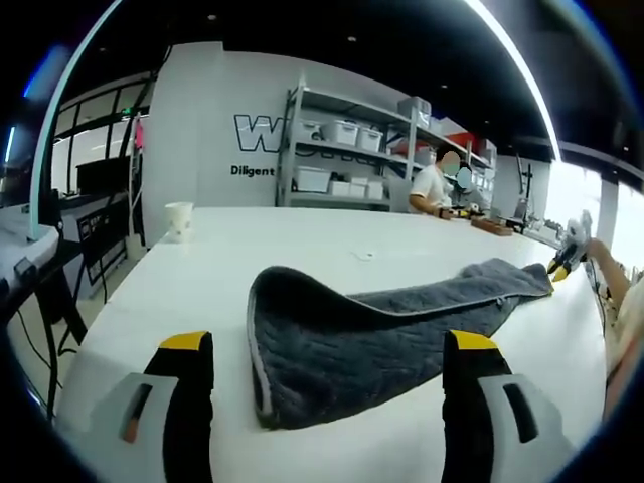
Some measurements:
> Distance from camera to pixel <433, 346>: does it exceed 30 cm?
nope
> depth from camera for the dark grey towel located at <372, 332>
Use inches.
7.8 in
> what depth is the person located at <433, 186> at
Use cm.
150.4 cm
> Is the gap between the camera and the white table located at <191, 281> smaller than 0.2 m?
nope
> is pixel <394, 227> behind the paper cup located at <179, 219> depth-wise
yep
